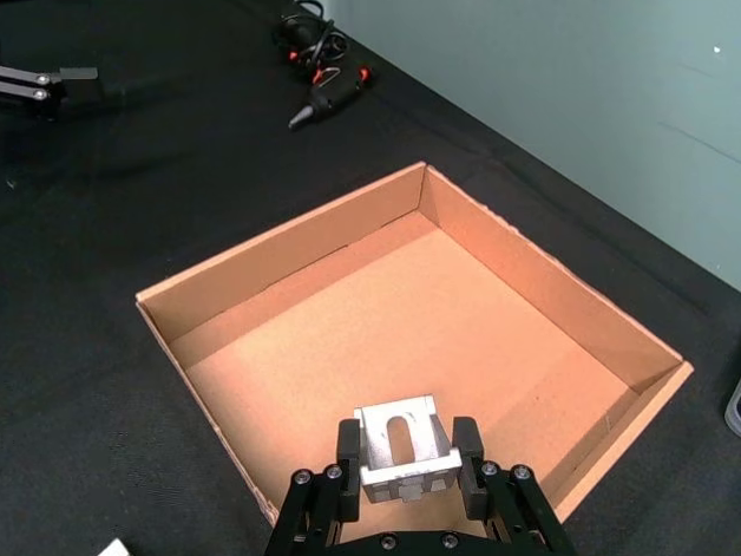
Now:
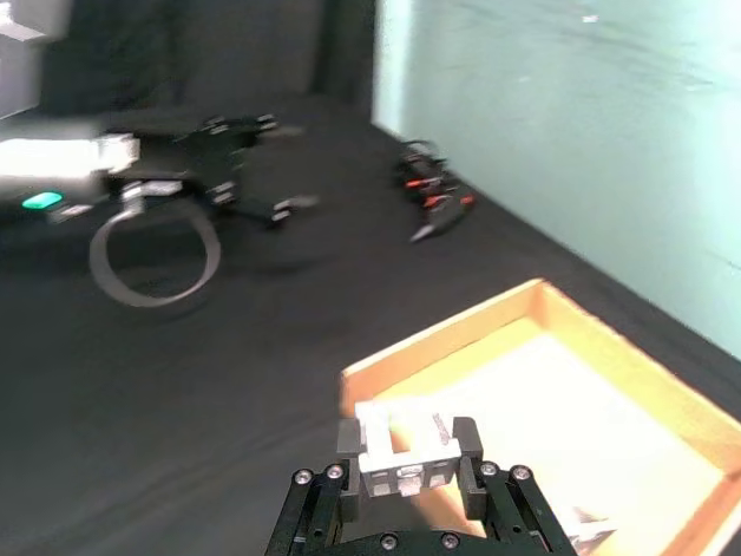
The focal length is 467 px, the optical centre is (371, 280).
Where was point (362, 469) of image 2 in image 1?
on the gripper
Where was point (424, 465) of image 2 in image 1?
moved
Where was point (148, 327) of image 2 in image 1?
out of view
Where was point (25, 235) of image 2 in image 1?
out of view
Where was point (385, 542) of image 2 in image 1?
on the gripper
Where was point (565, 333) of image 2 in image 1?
[459, 229]
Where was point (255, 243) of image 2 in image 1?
[86, 142]
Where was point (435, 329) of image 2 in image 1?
[273, 234]
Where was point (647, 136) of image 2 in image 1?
out of view
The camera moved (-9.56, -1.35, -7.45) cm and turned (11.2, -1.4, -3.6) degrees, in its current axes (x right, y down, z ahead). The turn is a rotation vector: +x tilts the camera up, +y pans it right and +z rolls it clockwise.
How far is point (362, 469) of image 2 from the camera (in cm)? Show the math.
In image 1: it moves with the camera, so can't triangulate
Depth by eye ~ 14.4 cm
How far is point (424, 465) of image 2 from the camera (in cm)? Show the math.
In image 1: it moved, so can't triangulate
Depth by eye ~ 14.6 cm
